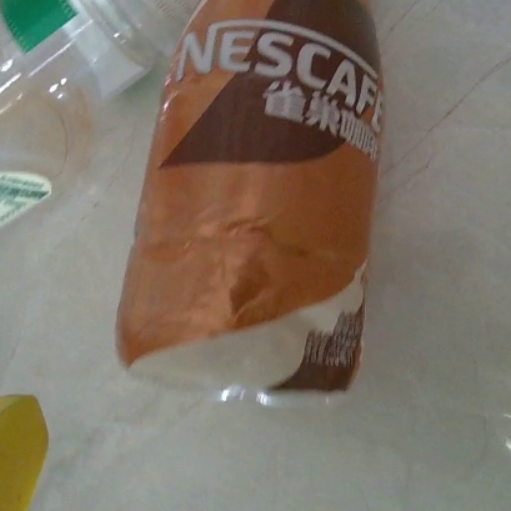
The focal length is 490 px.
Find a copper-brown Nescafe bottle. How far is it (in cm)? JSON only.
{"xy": [261, 194], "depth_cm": 9.4}
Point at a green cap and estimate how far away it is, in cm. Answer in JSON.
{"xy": [36, 0], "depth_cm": 12.7}
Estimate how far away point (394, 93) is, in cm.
14.9
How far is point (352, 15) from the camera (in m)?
0.113
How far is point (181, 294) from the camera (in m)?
0.095
